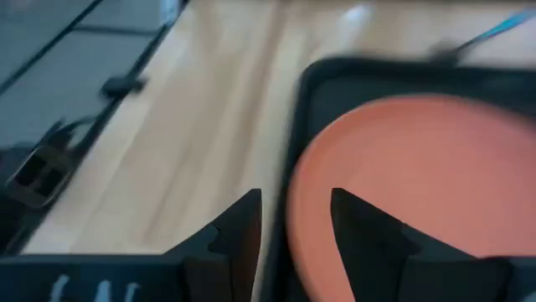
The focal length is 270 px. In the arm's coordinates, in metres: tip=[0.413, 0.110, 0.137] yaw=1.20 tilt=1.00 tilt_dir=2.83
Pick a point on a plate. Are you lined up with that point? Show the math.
Plate: pixel (419, 184)
Where the gripper would land if lowered vertically: (298, 267)
Gap right in the image ≈ 0.115 m
Gap up in the image ≈ 0.072 m
Image right, in the arm's axes = (cos(yaw), sin(yaw)) = (cos(1.20), sin(1.20)) = (0.362, 0.932)
Image up, in the arm's axes = (-sin(yaw), cos(yaw)) = (-0.932, 0.362)
Move = gap right × image right + gap up × image up = 0.115 × (0.362, 0.932) + 0.072 × (-0.932, 0.362) = (-0.025, 0.133) m
Target = tip + move = (0.413, 0.110) + (-0.025, 0.133) = (0.388, 0.243) m
Length of the move = √((-0.025)² + 0.133²) = 0.135 m
Lined up (within 0.02 m)? 0.135 ≥ 0.02, so no
